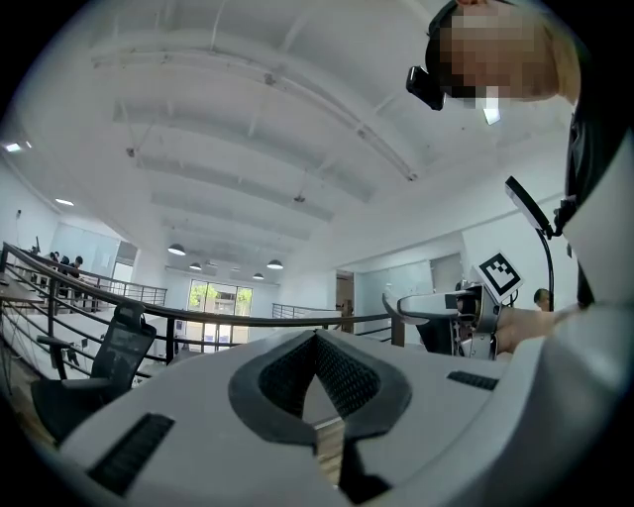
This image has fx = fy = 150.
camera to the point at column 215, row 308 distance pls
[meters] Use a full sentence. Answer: The depth of the point at column 215, row 308 is 6.46 m.
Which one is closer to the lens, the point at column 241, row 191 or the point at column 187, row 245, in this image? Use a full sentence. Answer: In the depth comparison of the point at column 241, row 191 and the point at column 187, row 245, the closer one is the point at column 241, row 191.
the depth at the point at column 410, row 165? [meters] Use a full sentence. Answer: The camera is separated from the point at column 410, row 165 by 2.35 m.
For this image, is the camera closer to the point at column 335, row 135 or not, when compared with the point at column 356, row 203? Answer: Yes.
